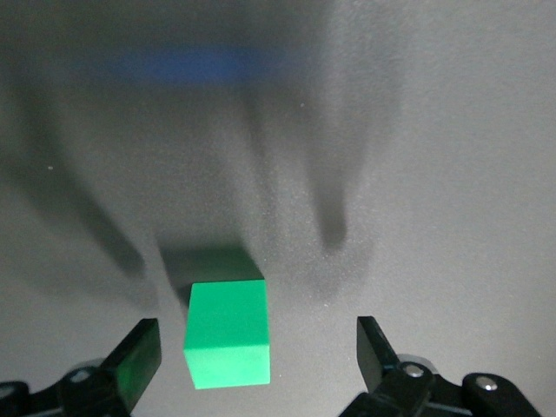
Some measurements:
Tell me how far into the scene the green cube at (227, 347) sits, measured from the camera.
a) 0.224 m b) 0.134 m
b)

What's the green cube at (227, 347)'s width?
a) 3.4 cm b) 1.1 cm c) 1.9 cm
a)

